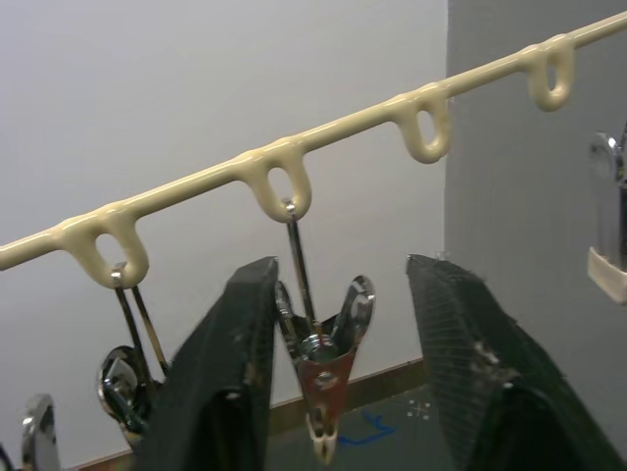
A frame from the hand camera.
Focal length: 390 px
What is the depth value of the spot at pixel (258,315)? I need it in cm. 7.3
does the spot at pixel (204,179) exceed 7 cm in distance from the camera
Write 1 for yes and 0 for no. 1
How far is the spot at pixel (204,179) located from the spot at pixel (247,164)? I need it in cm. 1.4
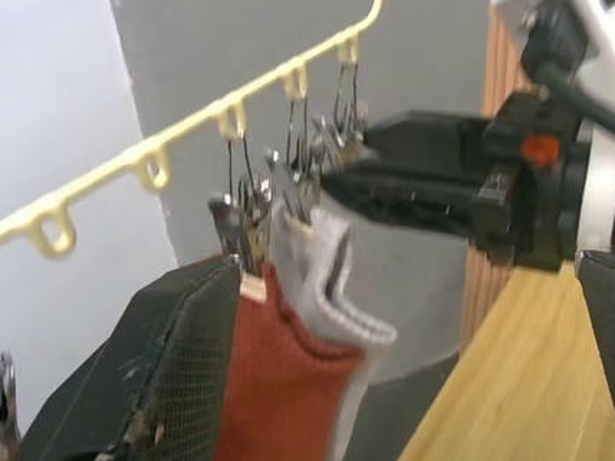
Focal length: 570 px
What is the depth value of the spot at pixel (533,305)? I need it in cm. 45.0
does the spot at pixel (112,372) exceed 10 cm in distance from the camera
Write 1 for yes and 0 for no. 0
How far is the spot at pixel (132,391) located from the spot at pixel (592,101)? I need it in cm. 13.4
